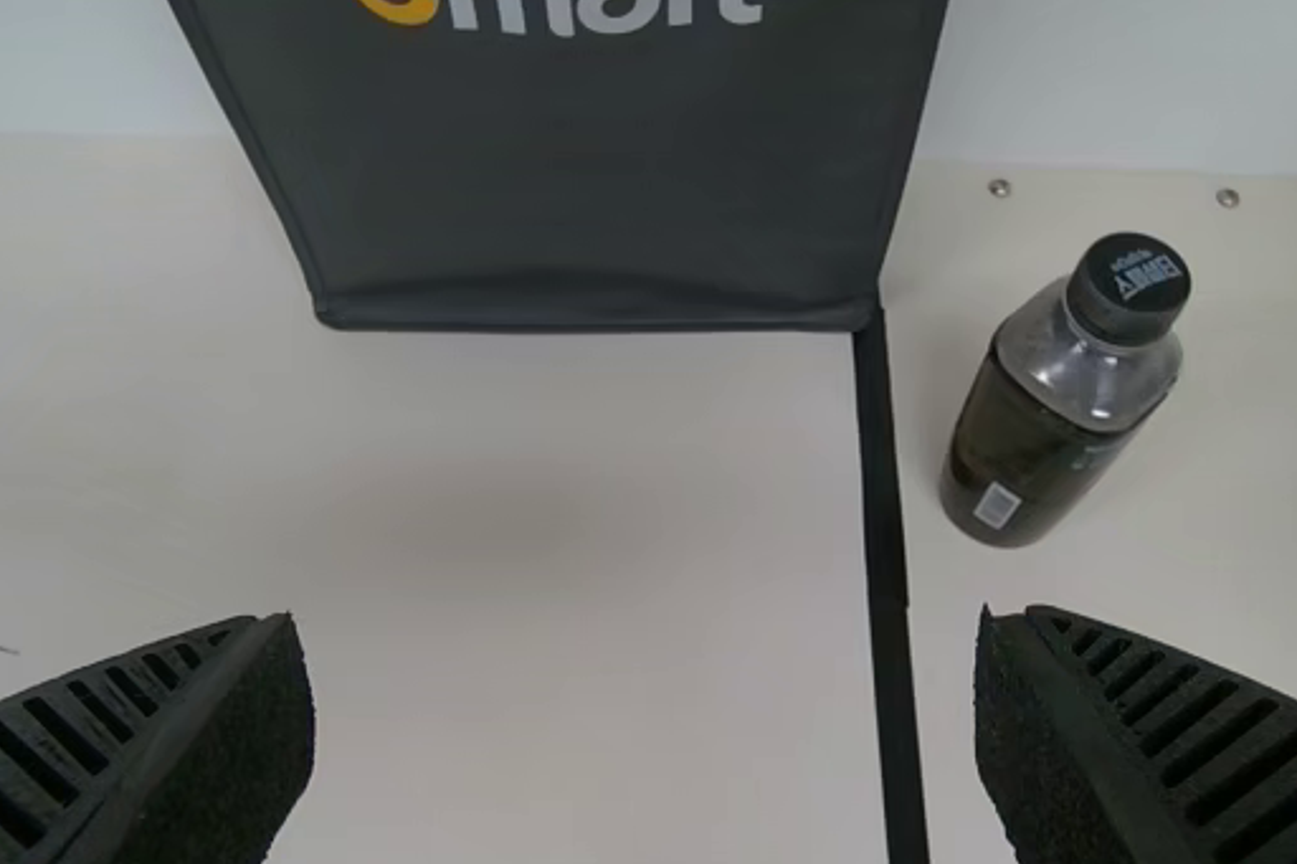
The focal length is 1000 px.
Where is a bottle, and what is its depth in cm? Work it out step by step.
Pixel: (1080, 366)
Edge pixels: (996, 332), (1129, 438)
Apparent size = √((1129 − 996)² + (438 − 332)²) = 170 px
True size ≈ 6.6 cm
Distance = focal length × true size / apparent size = 1000 × 6.6 / 170 = 38.8 cm
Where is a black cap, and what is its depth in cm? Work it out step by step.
Pixel: (1131, 282)
Edge pixels: (1099, 339), (1158, 241)
Apparent size = √((1158 − 1099)² + (339 − 241)²) = 114 px
True size ≈ 4.2 cm
Distance = focal length × true size / apparent size = 1000 × 4.2 / 114 = 36.8 cm
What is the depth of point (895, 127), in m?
0.42
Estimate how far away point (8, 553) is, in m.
0.47
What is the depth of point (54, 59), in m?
0.53
